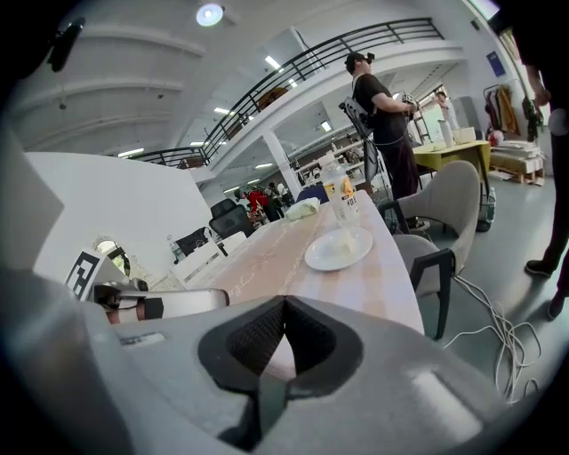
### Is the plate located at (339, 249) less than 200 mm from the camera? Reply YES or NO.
NO.

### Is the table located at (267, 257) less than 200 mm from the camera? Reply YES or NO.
NO.

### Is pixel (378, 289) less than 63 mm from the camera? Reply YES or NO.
NO.

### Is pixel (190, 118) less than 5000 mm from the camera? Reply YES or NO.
YES.

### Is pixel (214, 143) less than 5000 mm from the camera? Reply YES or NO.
YES.

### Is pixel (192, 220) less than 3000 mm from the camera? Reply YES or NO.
YES.

